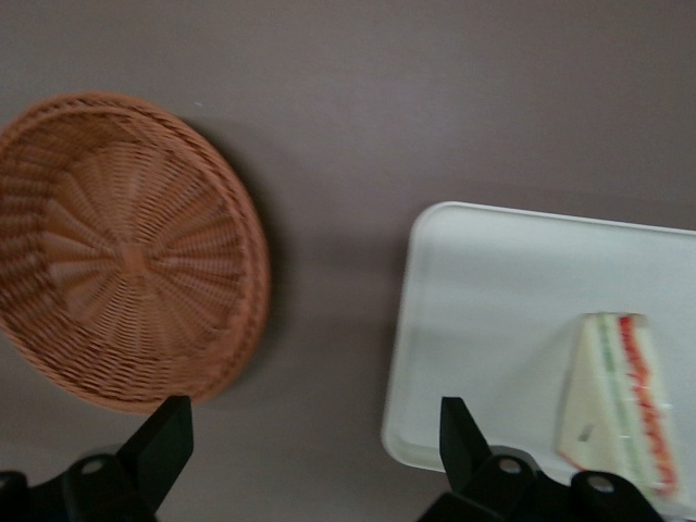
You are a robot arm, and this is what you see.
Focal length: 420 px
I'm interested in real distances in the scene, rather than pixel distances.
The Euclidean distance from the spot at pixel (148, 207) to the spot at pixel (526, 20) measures 36.7 cm.
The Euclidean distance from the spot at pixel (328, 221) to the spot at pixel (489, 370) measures 20.7 cm.
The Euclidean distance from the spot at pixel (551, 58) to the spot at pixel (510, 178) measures 9.8 cm.
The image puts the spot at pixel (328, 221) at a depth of 39.1 cm.
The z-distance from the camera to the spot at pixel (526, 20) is 33.2 cm.
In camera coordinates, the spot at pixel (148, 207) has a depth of 40.1 cm.
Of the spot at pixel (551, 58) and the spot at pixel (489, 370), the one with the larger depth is the spot at pixel (489, 370).
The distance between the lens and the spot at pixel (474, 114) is 35.3 cm.
